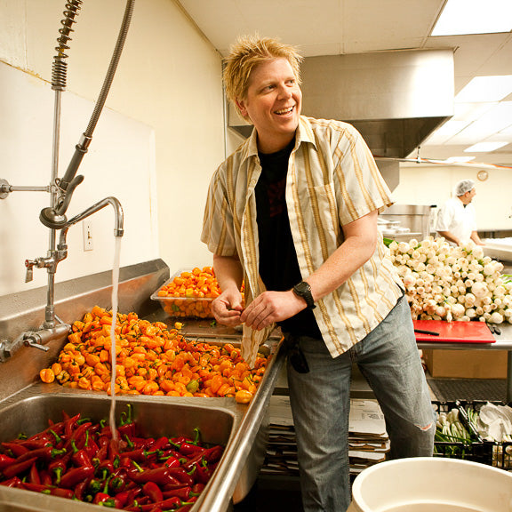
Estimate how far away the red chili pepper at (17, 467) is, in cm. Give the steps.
Endpoints: (3, 475), (37, 458)
Real size ≈ 9.1 cm
Apparent size = √((37 - 3)² + (475 - 458)²) = 38 px
Focal length ≈ 440 px
Distance from the camera = focal length × real size / apparent size = 440 × 9.1 / 38 = 105.4 cm
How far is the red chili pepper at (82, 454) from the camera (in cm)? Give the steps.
Endpoints: (72, 439), (84, 466)
Real size ≈ 7.3 cm
Apparent size = √((84 - 72)² + (466 - 439)²) = 30 px
Distance from the camera = focal length × real size / apparent size = 440 × 7.3 / 30 = 107.1 cm
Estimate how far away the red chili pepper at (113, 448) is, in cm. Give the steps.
Endpoints: (113, 438), (111, 460)
Real size ≈ 5.9 cm
Apparent size = √((113 - 111)² + (460 - 438)²) = 22 px
Distance from the camera = focal length × real size / apparent size = 440 × 5.9 / 22 = 118.0 cm
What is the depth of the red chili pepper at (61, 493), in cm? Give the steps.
Endpoints: (50, 490), (73, 495)
Real size ≈ 5.2 cm
Apparent size = √((73 - 50)² + (495 - 490)²) = 24 px
Distance from the camera = focal length × real size / apparent size = 440 × 5.2 / 24 = 95.3 cm
